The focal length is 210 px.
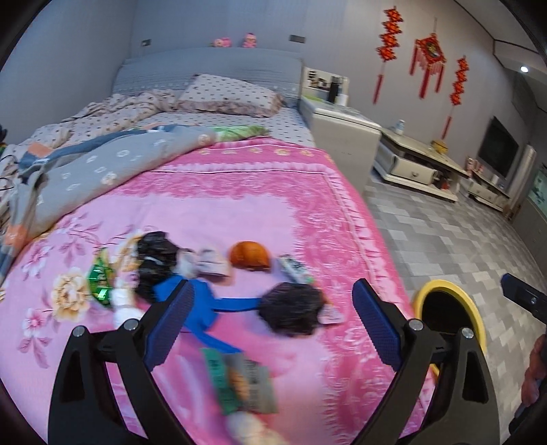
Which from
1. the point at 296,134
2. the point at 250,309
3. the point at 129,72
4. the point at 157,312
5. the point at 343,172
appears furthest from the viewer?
the point at 129,72

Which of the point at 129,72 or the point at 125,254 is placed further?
the point at 129,72

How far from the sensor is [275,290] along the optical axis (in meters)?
0.244

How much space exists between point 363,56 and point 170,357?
263.0cm

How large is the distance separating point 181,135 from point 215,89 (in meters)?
1.002

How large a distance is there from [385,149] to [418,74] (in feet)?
4.008

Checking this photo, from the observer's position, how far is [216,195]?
0.458 meters

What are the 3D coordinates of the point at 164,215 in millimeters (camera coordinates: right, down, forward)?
(-223, -15, 386)

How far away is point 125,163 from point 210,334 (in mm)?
540

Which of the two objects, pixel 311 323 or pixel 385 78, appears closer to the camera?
pixel 311 323

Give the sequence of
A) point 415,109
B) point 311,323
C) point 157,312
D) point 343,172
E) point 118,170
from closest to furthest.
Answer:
point 157,312, point 311,323, point 118,170, point 343,172, point 415,109

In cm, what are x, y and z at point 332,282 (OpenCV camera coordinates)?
(8.7, 9.0, 30.2)

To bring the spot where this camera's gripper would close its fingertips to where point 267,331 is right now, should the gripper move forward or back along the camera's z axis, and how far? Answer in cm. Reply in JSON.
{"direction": "forward", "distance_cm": 10.4}

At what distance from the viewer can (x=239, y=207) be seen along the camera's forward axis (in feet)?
1.410

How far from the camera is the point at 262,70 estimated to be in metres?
1.532

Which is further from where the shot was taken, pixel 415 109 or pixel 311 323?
pixel 415 109

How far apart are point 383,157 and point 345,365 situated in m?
2.152

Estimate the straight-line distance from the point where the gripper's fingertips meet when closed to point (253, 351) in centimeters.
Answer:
14.2

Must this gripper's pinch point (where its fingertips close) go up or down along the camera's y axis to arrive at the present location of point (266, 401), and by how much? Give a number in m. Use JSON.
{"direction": "down", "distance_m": 0.134}

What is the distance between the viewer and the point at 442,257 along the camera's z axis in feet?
3.765

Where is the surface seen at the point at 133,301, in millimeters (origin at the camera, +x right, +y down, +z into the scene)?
(-183, 102, 213)

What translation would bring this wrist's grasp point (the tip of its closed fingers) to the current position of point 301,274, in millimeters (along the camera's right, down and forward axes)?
(37, 36, 153)

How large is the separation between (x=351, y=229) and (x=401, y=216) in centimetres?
136.0

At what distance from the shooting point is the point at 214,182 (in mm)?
506

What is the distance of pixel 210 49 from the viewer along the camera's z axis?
1467mm

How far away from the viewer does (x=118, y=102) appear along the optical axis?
1.120m

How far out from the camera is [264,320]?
9.29 inches
